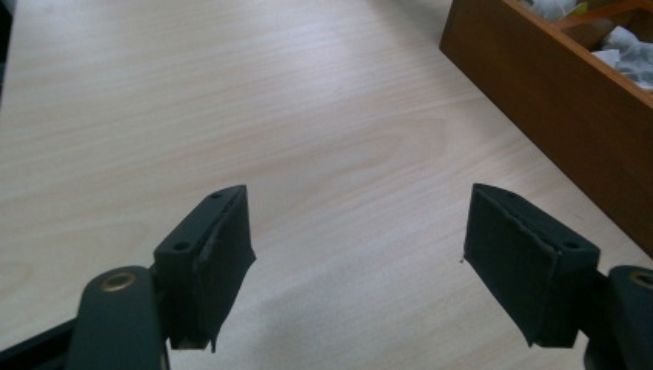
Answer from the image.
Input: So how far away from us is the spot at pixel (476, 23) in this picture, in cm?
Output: 19.6
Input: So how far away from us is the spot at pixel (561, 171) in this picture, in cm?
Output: 17.6
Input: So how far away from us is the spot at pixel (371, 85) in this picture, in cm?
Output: 21.3
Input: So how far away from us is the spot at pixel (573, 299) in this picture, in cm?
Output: 6.6
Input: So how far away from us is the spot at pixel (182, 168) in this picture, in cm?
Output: 17.5
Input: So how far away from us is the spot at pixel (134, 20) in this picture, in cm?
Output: 25.0
